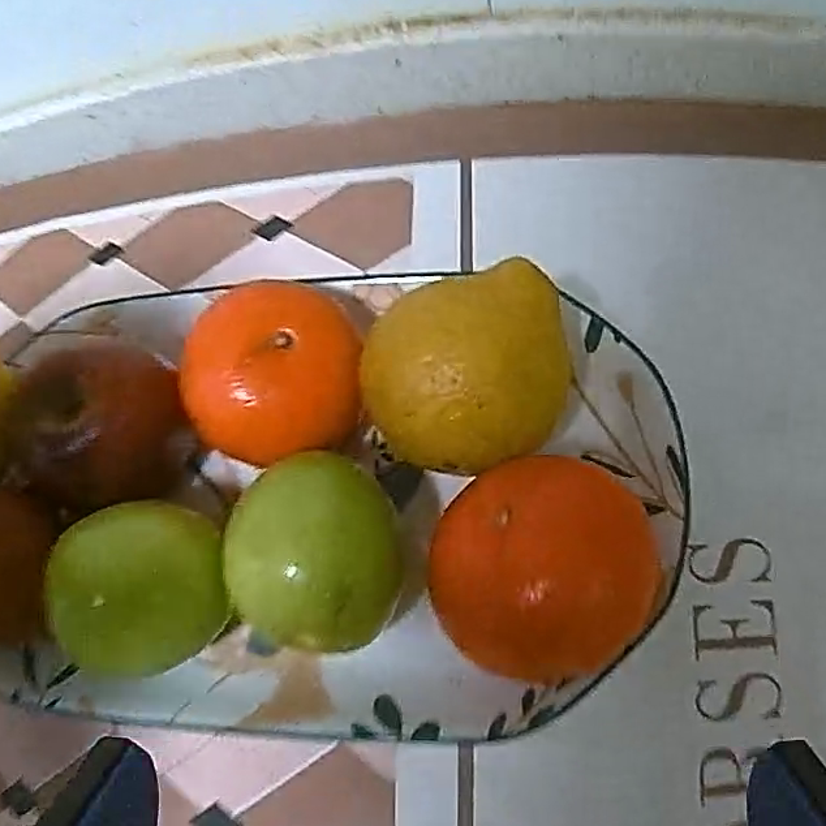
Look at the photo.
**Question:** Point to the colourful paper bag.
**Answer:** colourful paper bag not found

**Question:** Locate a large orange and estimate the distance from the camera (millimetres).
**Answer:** column 543, row 566, 203 millimetres

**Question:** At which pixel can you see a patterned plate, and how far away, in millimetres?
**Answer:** column 639, row 383, 252 millimetres

